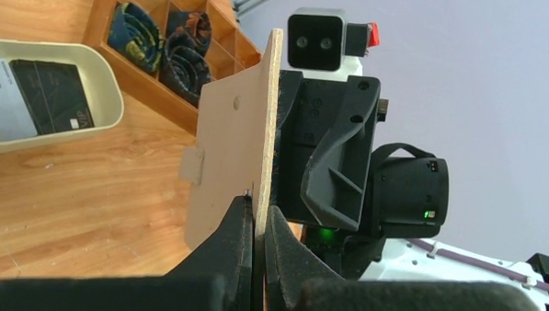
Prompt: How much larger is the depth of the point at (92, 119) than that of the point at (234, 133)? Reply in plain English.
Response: Just about 29.6 cm.

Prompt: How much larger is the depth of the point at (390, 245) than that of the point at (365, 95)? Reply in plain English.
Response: Just about 11.5 cm.

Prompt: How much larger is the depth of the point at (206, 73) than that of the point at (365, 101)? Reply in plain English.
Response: Just about 35.9 cm.

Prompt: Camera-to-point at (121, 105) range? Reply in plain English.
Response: Maybe 47.3 cm.

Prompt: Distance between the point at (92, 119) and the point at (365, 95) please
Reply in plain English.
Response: About 35.0 cm, straight-line.

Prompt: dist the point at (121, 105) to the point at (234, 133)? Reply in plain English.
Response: Close to 34.6 cm.

